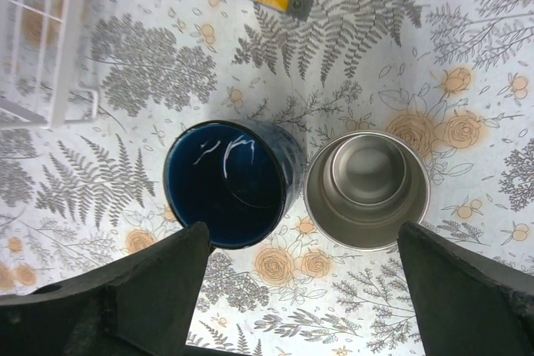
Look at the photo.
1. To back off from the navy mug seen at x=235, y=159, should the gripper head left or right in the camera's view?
right
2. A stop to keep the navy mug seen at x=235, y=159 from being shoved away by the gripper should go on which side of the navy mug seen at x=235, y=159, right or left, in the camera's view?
left
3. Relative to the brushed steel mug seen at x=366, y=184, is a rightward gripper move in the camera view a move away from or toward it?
toward
